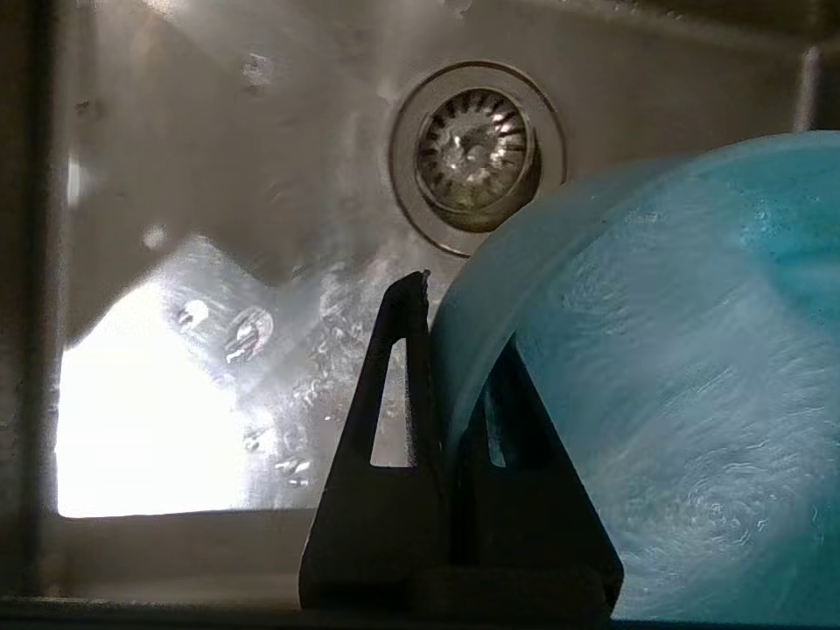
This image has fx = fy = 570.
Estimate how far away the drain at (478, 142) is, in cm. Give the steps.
Physical size: about 10.9 cm
Edge pixels: (400, 204), (541, 93)
Size in pixels = sqrt((541 - 400)^2 + (204 - 93)^2) = 179 px
Depth = focal length * physical size / size in pixels = 570 * 10.9 / 179 = 34.7 cm
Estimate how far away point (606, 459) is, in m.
0.15
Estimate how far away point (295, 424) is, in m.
0.33
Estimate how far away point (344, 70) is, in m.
0.32
